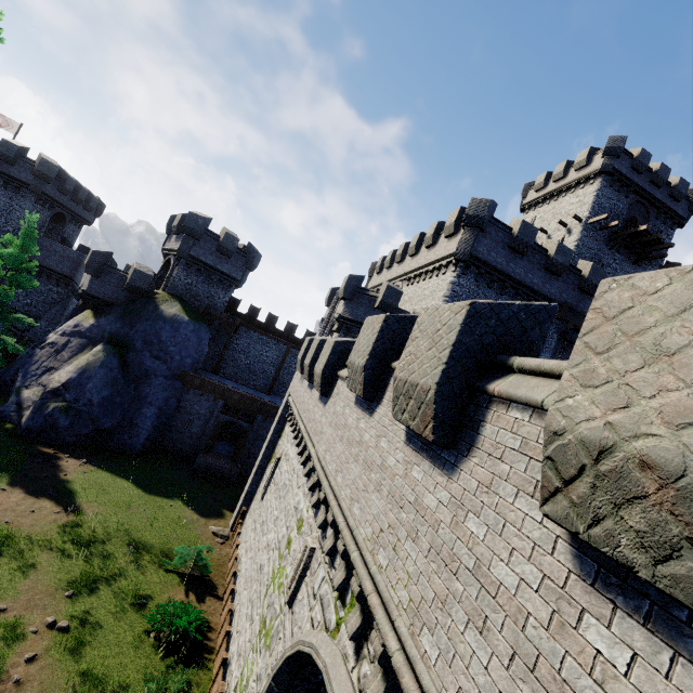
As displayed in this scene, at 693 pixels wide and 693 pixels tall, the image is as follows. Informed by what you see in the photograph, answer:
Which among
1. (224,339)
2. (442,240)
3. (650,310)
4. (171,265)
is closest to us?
(650,310)

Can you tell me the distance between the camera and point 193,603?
535 inches

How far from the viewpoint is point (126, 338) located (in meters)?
24.3

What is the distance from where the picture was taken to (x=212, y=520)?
19.2m

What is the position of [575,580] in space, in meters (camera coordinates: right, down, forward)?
(1.59, 1.63, 2.40)

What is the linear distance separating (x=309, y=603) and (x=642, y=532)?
7.32m

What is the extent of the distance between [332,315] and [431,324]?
950 inches

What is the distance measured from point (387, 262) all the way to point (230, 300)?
1599 cm

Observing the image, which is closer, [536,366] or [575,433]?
[575,433]

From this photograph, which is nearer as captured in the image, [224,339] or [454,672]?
[454,672]

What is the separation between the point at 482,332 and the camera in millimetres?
4266

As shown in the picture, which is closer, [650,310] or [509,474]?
[650,310]

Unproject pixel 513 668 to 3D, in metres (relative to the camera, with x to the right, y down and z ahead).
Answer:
(1.22, 2.36, 2.54)

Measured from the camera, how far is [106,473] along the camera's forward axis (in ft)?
63.3

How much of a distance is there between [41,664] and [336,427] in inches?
418

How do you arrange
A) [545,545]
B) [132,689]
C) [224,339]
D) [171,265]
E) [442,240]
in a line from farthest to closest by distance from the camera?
[224,339]
[171,265]
[442,240]
[132,689]
[545,545]

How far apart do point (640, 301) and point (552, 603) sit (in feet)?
7.17

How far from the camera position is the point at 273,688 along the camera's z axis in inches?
267

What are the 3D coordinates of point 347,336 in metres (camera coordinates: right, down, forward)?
(0.04, -0.79, 26.53)

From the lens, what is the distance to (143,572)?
1404 cm

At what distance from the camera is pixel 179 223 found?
29.0 meters

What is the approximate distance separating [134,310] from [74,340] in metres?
4.18

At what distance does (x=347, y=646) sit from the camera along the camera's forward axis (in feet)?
17.7
